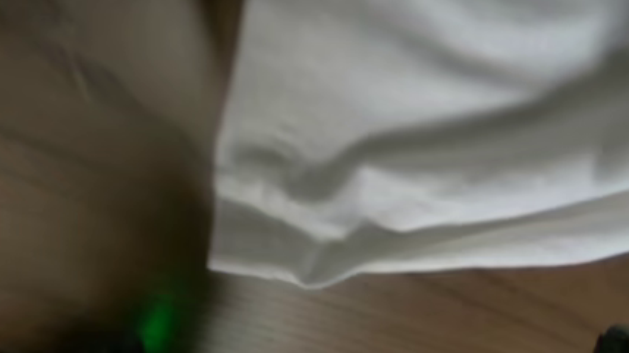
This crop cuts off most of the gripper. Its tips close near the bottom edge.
<question>Up or down in the image to point at the white cloth @ <535, 90>?</question>
<answer>In the wrist camera image, pointing straight at the white cloth @ <535, 90> requires the gripper to move up.</answer>
<question>what sideways move puts the gripper in line with the white cloth @ <535, 90>?</question>
<answer>The arm's lateral step to align the jaws with the white cloth @ <535, 90> is 4.3 cm right.</answer>
